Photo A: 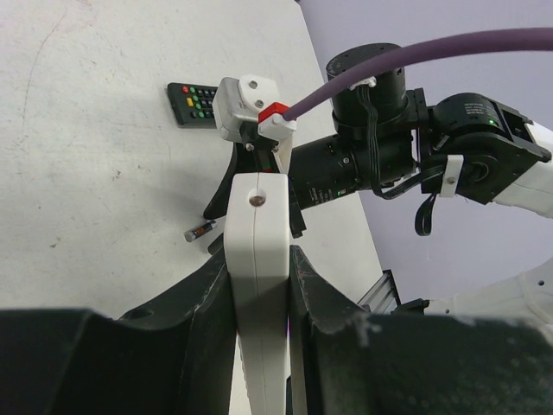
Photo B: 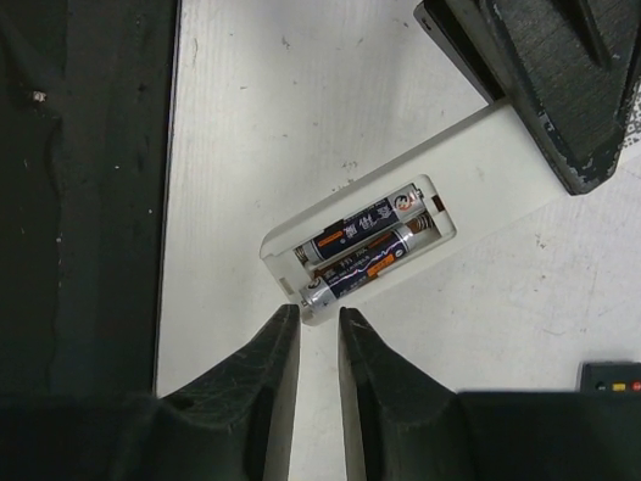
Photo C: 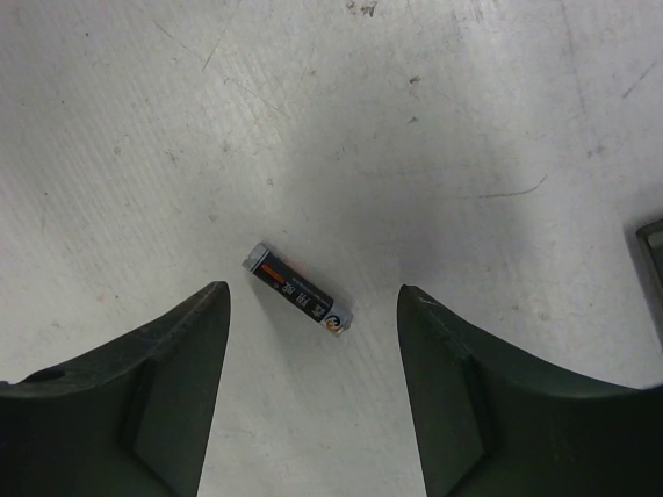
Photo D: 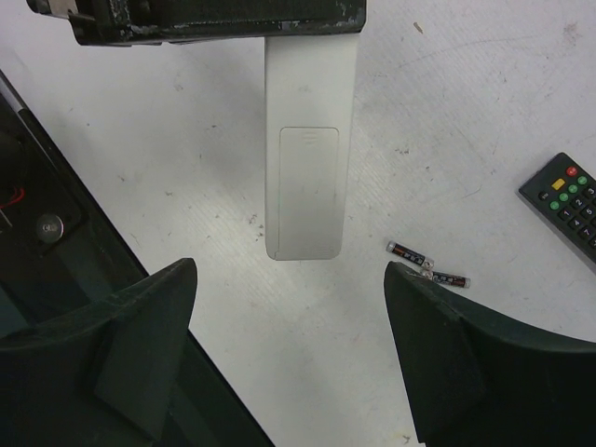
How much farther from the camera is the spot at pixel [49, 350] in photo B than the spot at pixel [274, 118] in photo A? 119 mm.
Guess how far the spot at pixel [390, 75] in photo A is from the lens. 238 mm.
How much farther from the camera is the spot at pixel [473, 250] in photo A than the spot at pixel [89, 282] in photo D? 360 mm.
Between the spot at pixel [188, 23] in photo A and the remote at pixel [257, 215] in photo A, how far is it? 436 mm.
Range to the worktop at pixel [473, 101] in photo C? 132 mm.
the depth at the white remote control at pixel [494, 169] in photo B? 158 mm.
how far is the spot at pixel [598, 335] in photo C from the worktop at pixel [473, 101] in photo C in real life 89 mm.
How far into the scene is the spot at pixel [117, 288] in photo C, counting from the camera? 175 mm.
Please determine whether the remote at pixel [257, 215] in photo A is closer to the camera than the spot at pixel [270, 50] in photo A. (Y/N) Y.
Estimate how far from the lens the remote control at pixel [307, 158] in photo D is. 151 mm.
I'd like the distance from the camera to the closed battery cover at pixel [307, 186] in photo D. 156 mm.
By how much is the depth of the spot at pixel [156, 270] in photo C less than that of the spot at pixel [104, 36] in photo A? 154 mm.
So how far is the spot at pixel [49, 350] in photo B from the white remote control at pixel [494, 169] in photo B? 303 mm.
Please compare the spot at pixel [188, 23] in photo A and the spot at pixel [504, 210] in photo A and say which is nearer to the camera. The spot at pixel [188, 23] in photo A.
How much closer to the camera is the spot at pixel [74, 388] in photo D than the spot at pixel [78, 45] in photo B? 230 mm.
